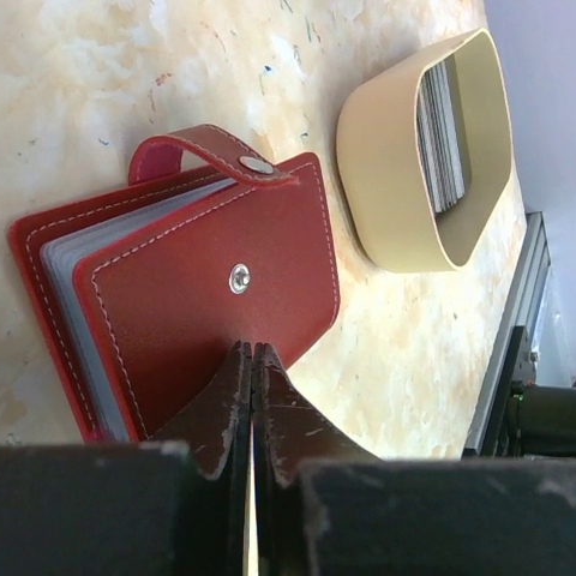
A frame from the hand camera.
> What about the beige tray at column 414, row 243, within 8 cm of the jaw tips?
no
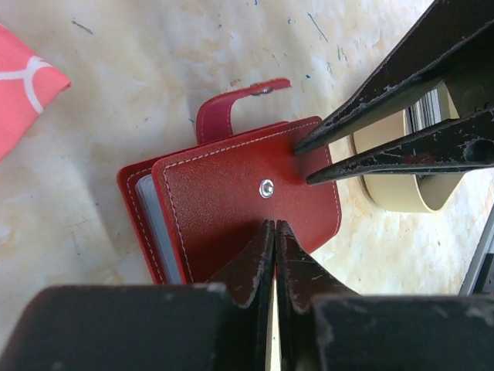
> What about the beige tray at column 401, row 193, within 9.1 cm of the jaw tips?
no
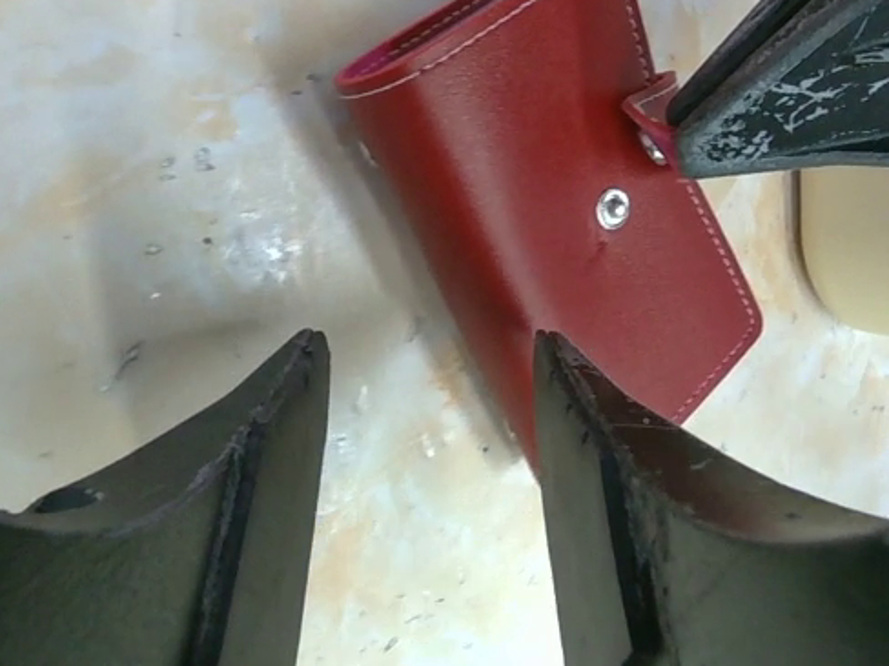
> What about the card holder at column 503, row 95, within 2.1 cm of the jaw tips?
no
